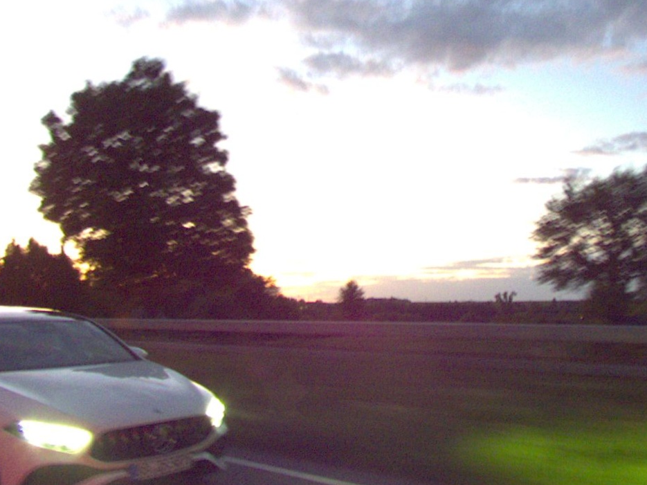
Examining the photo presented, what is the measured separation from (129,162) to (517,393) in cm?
2759

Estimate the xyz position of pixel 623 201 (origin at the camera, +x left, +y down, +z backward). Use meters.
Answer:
(-24.72, -3.21, -56.71)

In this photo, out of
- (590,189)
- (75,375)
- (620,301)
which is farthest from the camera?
(590,189)

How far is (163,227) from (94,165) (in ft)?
13.8

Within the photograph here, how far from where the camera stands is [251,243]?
3571 centimetres

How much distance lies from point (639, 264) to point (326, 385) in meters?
53.2

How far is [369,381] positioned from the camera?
7860 millimetres

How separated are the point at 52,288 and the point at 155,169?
28625 mm

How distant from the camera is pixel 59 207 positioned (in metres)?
33.6

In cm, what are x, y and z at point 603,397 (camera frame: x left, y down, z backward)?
(-268, 144, -647)

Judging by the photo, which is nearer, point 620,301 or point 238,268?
point 238,268

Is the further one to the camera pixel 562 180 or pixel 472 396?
pixel 562 180

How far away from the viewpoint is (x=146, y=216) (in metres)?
31.4

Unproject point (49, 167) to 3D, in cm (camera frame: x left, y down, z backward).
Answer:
(1264, -333, -3255)

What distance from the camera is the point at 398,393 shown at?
7.50 m

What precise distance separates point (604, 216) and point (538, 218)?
5.28 metres

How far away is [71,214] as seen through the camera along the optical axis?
124ft

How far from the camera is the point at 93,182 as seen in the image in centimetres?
3103

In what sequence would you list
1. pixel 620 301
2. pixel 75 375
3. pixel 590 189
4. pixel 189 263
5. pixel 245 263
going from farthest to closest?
pixel 590 189 > pixel 620 301 > pixel 245 263 > pixel 189 263 > pixel 75 375

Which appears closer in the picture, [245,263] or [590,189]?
[245,263]

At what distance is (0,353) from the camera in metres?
7.81

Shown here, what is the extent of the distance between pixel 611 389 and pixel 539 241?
5843 cm

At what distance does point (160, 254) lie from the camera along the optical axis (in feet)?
104
